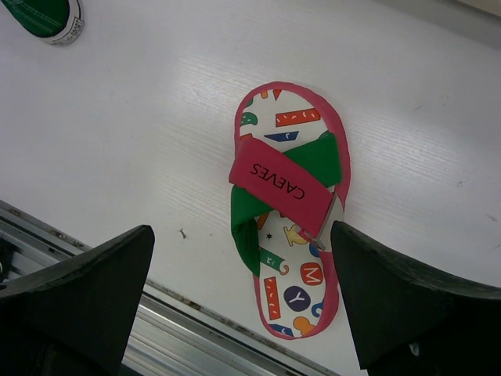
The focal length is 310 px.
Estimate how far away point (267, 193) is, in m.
0.241
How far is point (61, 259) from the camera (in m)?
0.402
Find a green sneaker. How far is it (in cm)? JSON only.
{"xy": [55, 21], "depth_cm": 32.9}
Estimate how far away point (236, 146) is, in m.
0.312
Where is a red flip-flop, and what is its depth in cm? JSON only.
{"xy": [290, 175], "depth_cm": 24.6}
